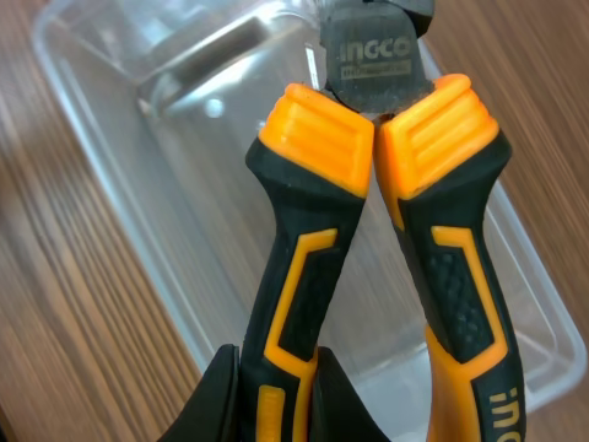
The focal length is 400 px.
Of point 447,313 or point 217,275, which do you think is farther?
point 217,275

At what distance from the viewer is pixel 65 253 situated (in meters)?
0.320

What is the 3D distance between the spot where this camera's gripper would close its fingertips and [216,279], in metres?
0.228

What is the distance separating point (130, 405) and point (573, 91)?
0.423 metres

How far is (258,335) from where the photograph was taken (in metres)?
0.070

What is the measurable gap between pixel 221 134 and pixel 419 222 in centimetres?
26.7

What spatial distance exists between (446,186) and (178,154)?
280 mm

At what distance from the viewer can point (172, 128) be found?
1.029 feet

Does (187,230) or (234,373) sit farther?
(187,230)

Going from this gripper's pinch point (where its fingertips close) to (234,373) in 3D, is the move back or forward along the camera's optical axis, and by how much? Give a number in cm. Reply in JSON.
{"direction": "back", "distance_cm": 1.8}

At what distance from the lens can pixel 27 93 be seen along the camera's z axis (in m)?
0.319

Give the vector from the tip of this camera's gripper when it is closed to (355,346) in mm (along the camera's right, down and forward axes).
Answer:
(51, 63, 217)

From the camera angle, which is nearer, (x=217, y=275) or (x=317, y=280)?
(x=317, y=280)

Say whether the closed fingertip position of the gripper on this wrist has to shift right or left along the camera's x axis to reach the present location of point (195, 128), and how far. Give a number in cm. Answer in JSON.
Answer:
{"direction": "left", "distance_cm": 7.4}

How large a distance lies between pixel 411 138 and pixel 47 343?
1.190 ft

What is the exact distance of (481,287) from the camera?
0.226ft

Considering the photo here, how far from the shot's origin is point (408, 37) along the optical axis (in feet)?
0.224

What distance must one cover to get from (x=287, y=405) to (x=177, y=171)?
0.270m

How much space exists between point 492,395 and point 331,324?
245 millimetres

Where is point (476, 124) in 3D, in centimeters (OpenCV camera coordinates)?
(2.9, -1.5, 6.5)

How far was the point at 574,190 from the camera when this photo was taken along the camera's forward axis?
30.2 cm

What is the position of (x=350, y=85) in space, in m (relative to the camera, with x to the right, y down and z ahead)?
(0.010, -0.023, 0.069)

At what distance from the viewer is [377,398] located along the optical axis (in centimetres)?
31.2

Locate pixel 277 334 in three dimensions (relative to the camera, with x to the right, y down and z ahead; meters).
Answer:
(-0.003, 0.020, 0.070)

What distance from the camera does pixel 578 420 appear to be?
1.001 feet
